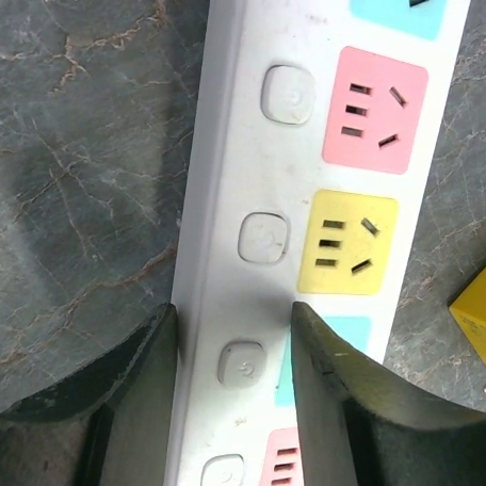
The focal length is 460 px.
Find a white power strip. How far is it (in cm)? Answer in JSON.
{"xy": [342, 64], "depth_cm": 13.2}
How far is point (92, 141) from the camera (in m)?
0.142
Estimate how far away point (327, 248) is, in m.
0.146
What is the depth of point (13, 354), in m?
0.150
